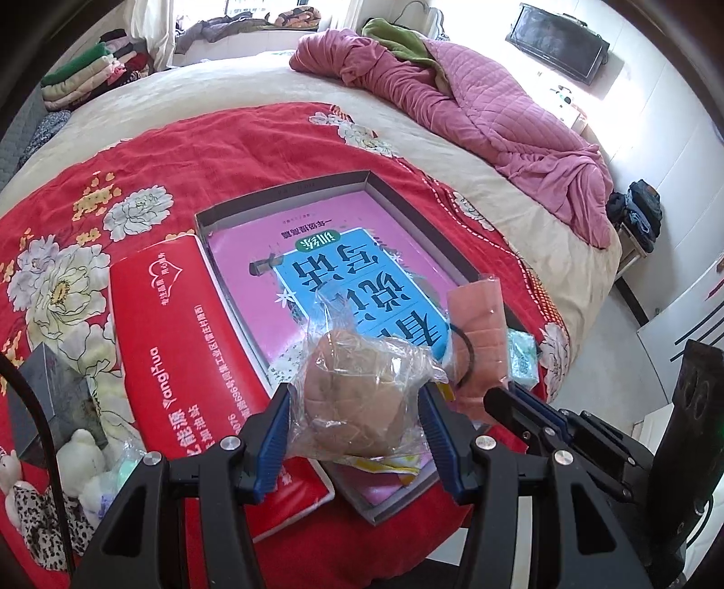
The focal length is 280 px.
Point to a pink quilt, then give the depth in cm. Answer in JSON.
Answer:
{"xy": [475, 104], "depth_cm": 56.3}

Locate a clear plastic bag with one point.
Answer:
[358, 363]

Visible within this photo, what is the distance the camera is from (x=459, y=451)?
72 millimetres

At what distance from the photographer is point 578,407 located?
82.5cm

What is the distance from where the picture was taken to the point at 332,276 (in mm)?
259

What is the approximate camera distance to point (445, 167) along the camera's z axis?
463 mm

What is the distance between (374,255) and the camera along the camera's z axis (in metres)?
0.29

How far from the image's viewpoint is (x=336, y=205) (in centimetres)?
31.4

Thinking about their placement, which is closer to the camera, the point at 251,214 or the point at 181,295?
the point at 181,295

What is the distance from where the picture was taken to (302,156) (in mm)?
357

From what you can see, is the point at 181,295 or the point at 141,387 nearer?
the point at 141,387

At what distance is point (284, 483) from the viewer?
10.1 centimetres

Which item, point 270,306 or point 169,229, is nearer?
point 270,306

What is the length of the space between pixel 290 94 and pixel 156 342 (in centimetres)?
76.2

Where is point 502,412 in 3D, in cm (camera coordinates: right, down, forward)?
(8.4, 5.5, 14.0)

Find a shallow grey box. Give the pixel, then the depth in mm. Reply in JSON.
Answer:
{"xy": [290, 190], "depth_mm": 284}

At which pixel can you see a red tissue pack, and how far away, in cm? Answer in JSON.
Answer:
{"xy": [181, 326], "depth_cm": 12.2}

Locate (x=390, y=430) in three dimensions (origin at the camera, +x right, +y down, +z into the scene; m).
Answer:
(0.011, 0.042, 0.096)

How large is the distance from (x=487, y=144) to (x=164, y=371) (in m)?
0.73

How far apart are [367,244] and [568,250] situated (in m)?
0.43

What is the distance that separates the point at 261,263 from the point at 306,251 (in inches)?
1.84

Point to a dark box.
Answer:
[45,394]
